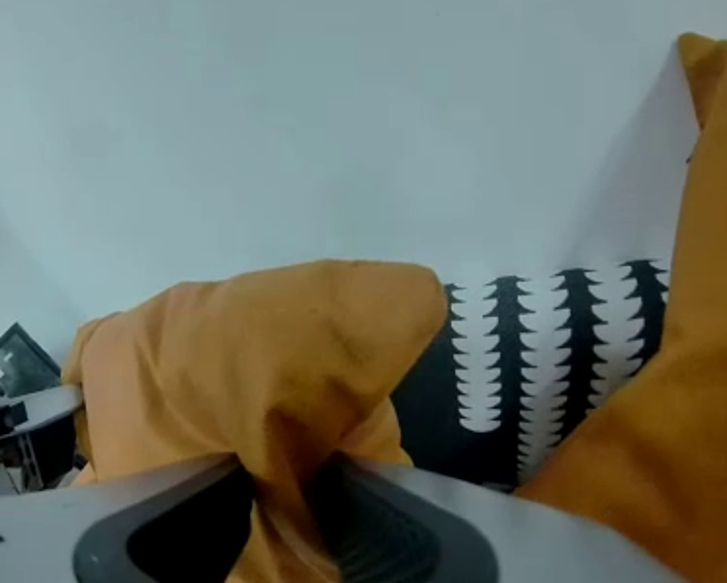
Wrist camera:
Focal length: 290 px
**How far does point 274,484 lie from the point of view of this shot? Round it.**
In this image, the depth of point 274,484 is roughly 0.09 m.

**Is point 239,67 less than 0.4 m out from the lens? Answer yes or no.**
Yes

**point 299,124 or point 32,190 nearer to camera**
Of point 32,190 and point 299,124, the one nearer the lens is point 299,124.

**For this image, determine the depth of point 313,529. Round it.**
The distance from the camera to point 313,529 is 0.09 m.

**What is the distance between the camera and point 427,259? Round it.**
Point 427,259 sits 0.35 m from the camera.

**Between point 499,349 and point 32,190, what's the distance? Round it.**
As the crow flies, point 499,349 to point 32,190 is 1.28 m.

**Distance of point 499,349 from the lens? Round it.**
The estimated depth of point 499,349 from the camera is 0.29 m.

